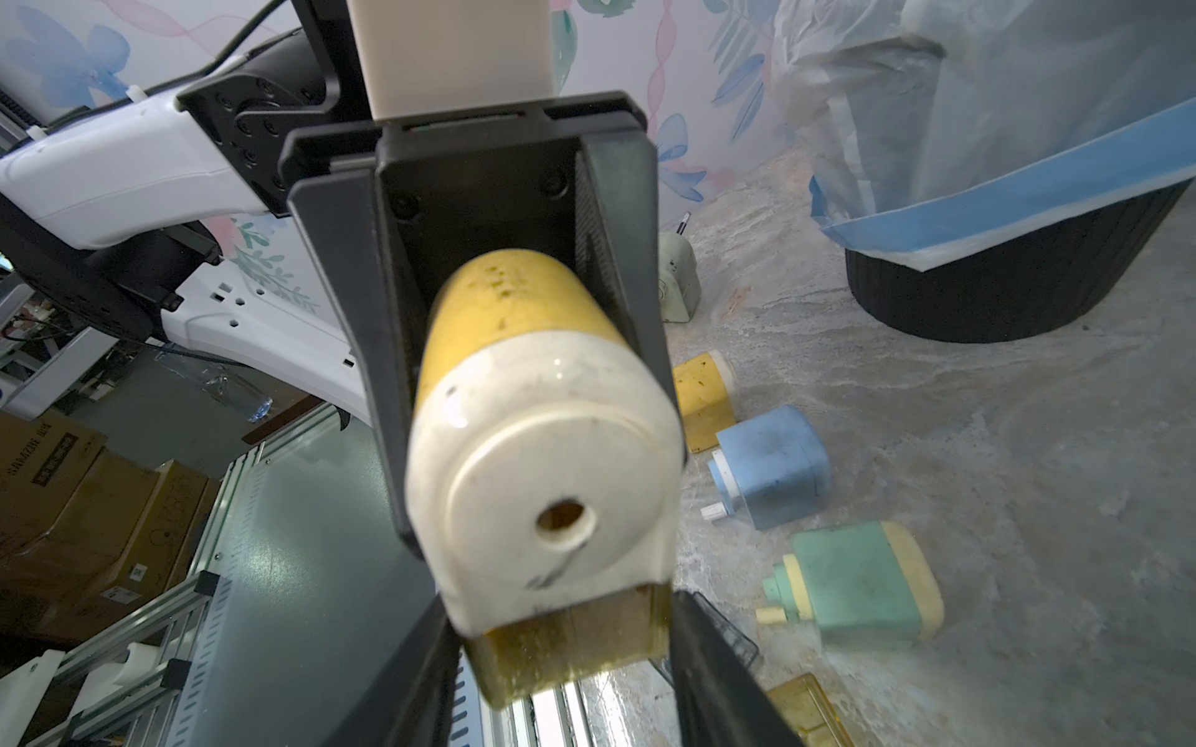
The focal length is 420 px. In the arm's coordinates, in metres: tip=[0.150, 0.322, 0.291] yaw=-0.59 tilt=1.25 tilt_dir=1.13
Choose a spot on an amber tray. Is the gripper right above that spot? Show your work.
Amber tray: at (570, 653)
Going straight down, the gripper lands at: (574, 612)
Offset right in the image ≈ -0.001 m
Offset up in the image ≈ -0.007 m
Image right, in the arm's axes = (cos(yaw), sin(yaw)) = (cos(-0.59), sin(-0.59)) = (0.831, -0.556)
Image up, in the arm's axes = (-sin(yaw), cos(yaw)) = (0.556, 0.831)
Move = offset right × image right + offset up × image up = -0.001 × (0.831, -0.556) + (-0.007) × (0.556, 0.831) = (-0.005, -0.005) m
Target = tip + move = (0.150, 0.322) + (-0.005, -0.005) = (0.145, 0.317) m
Distance to move = √((-0.005)² + (-0.005)²) = 0.007 m
Lined up (within 0.02 m)? 0.007 < 0.02, so yes
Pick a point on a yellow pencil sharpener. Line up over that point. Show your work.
Yellow pencil sharpener: at (543, 452)
Going straight down, the gripper lands at: (574, 612)
Offset right in the image ≈ 0.018 m (measured parallel to the ground, though from here the point appears left of the landing spot)
Offset up in the image ≈ 0.004 m
Image right, in the arm's axes = (cos(yaw), sin(yaw)) = (cos(-0.59), sin(-0.59)) = (0.831, -0.556)
Image up, in the arm's axes = (-sin(yaw), cos(yaw)) = (0.556, 0.831)
Move = offset right × image right + offset up × image up = 0.018 × (0.831, -0.556) + 0.004 × (0.556, 0.831) = (0.017, -0.007) m
Target = tip + move = (0.150, 0.322) + (0.017, -0.007) = (0.167, 0.315) m
Distance to move = √(0.017² + (-0.007)²) = 0.018 m
Lined up already (within 0.02 m)? 0.018 < 0.02, so yes
